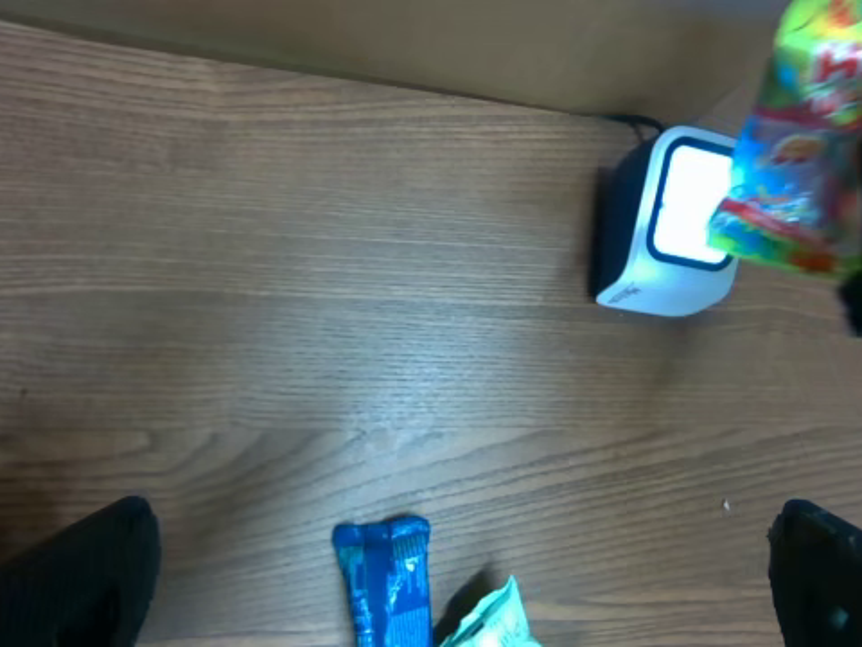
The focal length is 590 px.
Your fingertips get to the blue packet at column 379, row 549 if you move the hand 4.9 centimeters left, 21.6 centimeters down and 19.7 centimeters forward.
